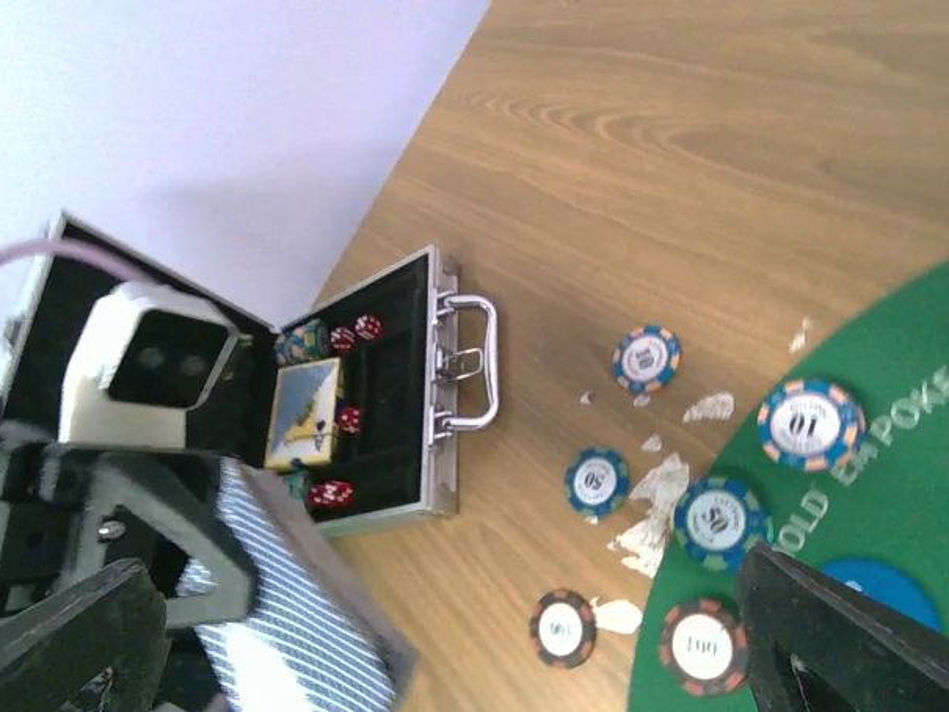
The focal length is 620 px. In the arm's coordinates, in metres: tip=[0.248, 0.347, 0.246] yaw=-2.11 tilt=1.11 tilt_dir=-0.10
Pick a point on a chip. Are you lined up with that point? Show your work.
Chip: pixel (703, 642)
Going straight down, the gripper lands at: (825, 656)
Offset right in the image ≈ -0.045 m
Offset up in the image ≈ 0.008 m
Image right, in the arm's axes = (cos(yaw), sin(yaw)) = (cos(-2.11), sin(-2.11)) = (-0.513, -0.858)
Image up, in the arm's axes = (-sin(yaw), cos(yaw)) = (0.858, -0.513)
Move = offset right × image right + offset up × image up = -0.045 × (-0.513, -0.858) + 0.008 × (0.858, -0.513) = (0.030, 0.035) m
New position = tip + move = (0.248, 0.347) + (0.030, 0.035) = (0.278, 0.382) m
Length of the move = √(0.030² + 0.035²) = 0.046 m
Lined up (within 0.02 m)? 0.046 ≥ 0.02, so no
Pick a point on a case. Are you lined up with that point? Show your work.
Case: pixel (400, 466)
Going straight down, the gripper lands at: (825, 656)
Offset right in the image ≈ -0.235 m
Offset up in the image ≈ 0.136 m
Image right, in the arm's axes = (cos(yaw), sin(yaw)) = (cos(-2.11), sin(-2.11)) = (-0.513, -0.858)
Image up, in the arm's axes = (-sin(yaw), cos(yaw)) = (0.858, -0.513)
Move = offset right × image right + offset up × image up = -0.235 × (-0.513, -0.858) + 0.136 × (0.858, -0.513) = (0.237, 0.132) m
New position = tip + move = (0.248, 0.347) + (0.237, 0.132) = (0.485, 0.479) m
Length of the move = √(0.237² + 0.132²) = 0.271 m
Lined up (within 0.02 m)? 0.271 ≥ 0.02, so no
